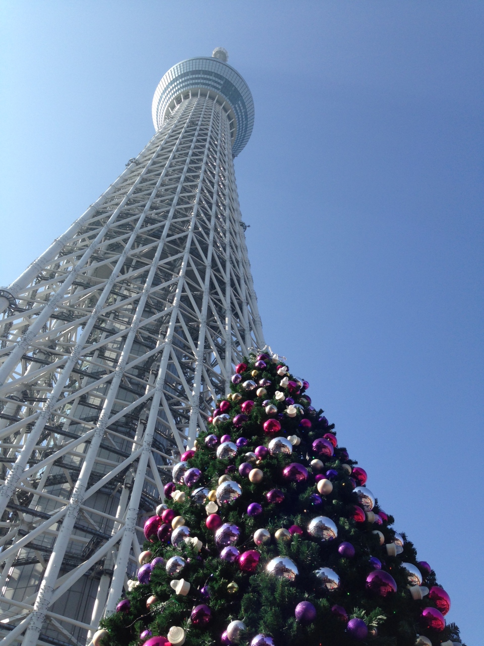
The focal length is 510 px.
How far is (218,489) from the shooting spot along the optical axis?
6.73 metres

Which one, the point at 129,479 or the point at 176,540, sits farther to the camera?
the point at 129,479

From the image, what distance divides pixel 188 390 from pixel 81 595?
6.10 meters

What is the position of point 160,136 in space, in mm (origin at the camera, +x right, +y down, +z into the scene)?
(-6394, -14578, 40000)

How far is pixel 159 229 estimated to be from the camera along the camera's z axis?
2566 centimetres

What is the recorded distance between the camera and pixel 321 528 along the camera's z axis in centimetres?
600

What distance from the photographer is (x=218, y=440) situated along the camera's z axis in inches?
329

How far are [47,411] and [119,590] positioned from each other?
4699 millimetres

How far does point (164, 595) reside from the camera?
6.17 meters

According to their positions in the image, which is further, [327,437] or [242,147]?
[242,147]

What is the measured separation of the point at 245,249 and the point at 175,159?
7.98 metres

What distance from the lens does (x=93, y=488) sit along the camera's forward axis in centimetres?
1130

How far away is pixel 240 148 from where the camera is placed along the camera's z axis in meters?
61.7

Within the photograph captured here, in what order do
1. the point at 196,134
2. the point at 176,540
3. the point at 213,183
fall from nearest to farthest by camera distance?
the point at 176,540 < the point at 213,183 < the point at 196,134

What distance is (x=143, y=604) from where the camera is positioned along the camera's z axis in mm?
6430

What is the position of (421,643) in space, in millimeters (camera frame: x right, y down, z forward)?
(1969, 3509, 5613)

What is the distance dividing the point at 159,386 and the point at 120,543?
5.01 metres

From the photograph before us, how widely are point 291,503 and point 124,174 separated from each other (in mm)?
27111

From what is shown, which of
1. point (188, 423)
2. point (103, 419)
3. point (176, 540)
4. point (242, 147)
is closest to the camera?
point (176, 540)

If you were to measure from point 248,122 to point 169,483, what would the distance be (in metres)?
56.4

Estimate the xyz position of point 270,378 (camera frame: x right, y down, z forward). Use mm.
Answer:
(535, 1019, 9461)

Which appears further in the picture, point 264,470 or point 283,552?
point 264,470

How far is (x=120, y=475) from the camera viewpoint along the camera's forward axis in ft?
46.2
